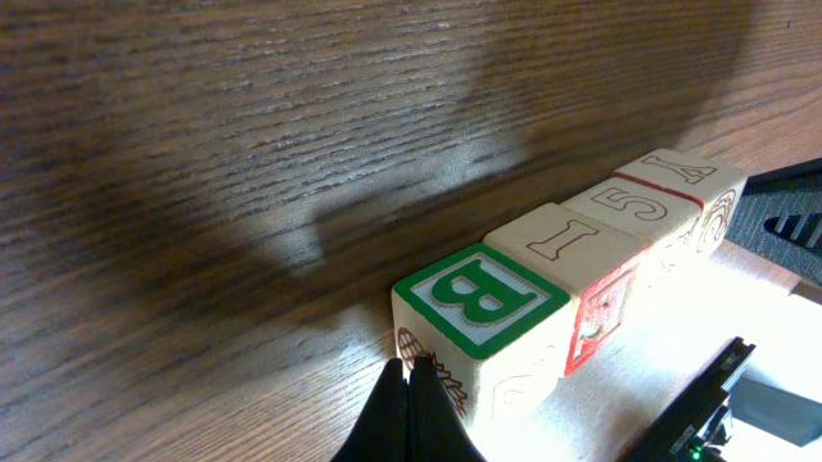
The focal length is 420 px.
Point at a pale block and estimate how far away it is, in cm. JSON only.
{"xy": [483, 320], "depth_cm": 8.7}
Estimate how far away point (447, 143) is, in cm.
9.1
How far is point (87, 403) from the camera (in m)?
0.068
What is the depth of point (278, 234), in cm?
7.6
